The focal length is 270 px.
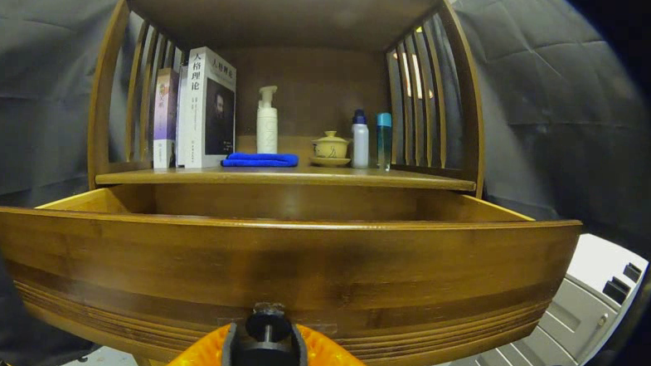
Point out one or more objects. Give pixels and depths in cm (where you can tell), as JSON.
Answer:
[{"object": "white pump bottle", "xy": [267, 121], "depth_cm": 54.7}, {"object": "folded blue cloth", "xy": [259, 159], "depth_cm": 51.0}, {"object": "round dark knob", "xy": [265, 359], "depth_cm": 10.1}, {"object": "small lidded teacup", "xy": [330, 148], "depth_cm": 55.4}, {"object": "countertop", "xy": [439, 178]}]

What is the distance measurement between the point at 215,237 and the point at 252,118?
57.2cm

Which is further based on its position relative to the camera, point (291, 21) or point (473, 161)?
point (291, 21)

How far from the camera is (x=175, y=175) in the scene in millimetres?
297

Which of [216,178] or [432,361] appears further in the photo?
[216,178]

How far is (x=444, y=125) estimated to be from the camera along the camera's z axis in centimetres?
44.6

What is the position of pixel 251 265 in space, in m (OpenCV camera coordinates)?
(-0.040, 0.052, 0.140)

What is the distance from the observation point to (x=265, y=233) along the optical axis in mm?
139

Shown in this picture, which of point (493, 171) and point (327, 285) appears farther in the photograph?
point (493, 171)

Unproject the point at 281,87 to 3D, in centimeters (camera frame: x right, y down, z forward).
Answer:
(-9.9, -28.2, 65.2)

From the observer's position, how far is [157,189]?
1.359 ft

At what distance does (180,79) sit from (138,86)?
0.10 meters

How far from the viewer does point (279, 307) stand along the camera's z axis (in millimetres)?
144

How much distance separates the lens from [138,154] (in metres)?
0.41

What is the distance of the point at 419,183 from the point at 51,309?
0.45 meters

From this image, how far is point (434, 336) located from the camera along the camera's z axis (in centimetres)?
16.2

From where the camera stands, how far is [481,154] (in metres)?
0.35

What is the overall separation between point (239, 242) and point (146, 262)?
0.06 m
